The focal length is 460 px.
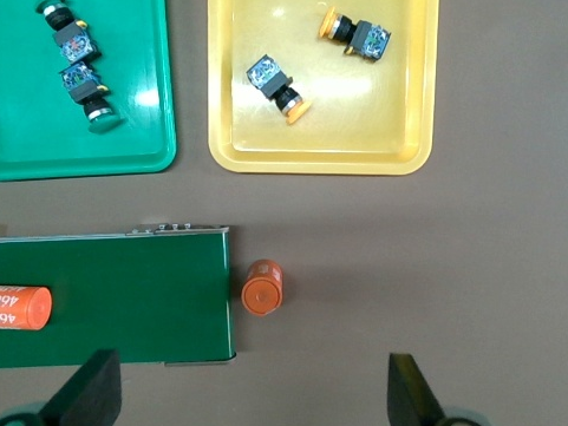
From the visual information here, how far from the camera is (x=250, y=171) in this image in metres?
0.547

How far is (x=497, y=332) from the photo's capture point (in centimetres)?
60.3

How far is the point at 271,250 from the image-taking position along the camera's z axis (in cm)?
58.6

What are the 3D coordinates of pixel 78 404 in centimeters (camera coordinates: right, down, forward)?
(-5.4, 5.1, 12.2)

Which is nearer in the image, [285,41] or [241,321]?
[285,41]

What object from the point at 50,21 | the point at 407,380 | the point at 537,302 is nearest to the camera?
the point at 407,380

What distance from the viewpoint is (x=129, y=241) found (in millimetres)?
512

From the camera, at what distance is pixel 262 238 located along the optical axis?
58.4 centimetres

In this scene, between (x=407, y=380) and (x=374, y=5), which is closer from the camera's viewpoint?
(x=407, y=380)

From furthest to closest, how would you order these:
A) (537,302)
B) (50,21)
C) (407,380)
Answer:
1. (537,302)
2. (50,21)
3. (407,380)

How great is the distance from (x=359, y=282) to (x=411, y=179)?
0.482 feet

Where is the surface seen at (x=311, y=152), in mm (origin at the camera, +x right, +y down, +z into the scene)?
(34, -75, 564)

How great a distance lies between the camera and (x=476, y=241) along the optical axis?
0.584 meters

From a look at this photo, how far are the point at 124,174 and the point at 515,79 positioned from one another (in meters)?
0.499

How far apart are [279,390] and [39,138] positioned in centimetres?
44.6

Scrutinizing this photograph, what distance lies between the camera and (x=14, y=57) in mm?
550

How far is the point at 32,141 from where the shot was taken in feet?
1.855

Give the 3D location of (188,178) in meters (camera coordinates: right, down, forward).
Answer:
(-0.120, -0.043, 0.573)

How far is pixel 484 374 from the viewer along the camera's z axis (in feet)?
2.006

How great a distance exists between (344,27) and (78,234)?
414 mm

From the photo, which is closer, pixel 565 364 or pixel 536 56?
pixel 536 56

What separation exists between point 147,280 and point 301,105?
10.58 inches

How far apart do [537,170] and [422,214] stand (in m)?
0.156
